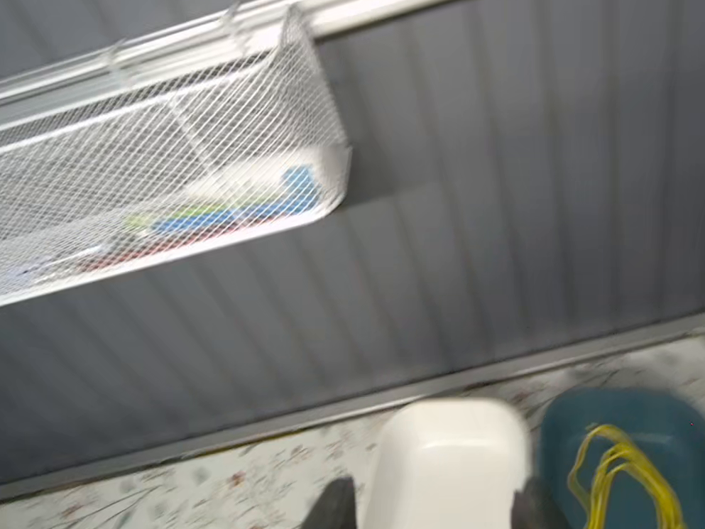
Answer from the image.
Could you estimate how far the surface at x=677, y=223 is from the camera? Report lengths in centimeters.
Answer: ~48.0 centimeters
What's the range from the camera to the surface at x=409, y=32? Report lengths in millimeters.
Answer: ~386 millimeters
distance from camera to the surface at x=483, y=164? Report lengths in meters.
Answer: ~0.455 meters
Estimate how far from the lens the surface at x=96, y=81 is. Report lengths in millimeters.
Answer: ~411 millimeters
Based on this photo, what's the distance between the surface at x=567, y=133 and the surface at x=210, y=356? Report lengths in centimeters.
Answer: ~49.5 centimeters
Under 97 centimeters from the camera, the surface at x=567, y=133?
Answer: yes
